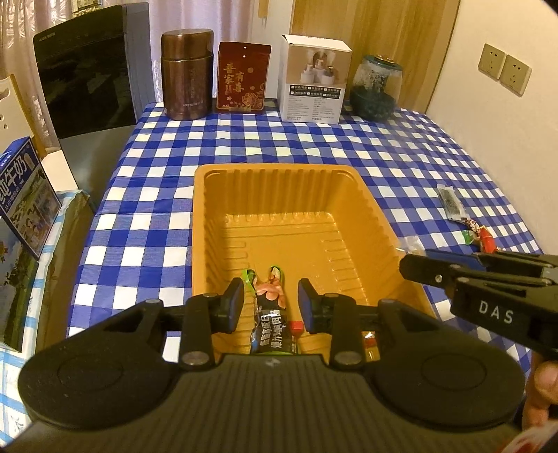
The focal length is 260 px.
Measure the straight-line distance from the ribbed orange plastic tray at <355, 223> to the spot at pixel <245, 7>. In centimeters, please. The distance is about 134.1 cm.
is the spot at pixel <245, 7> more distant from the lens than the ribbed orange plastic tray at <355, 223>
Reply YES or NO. YES
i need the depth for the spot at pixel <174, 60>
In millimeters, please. 419 mm.
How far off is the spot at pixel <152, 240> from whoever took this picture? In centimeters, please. It's roughly 30.1 cm from the lens.
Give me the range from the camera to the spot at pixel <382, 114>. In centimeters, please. Roughly 58.2 cm.
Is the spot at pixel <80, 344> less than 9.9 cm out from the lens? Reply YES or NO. YES
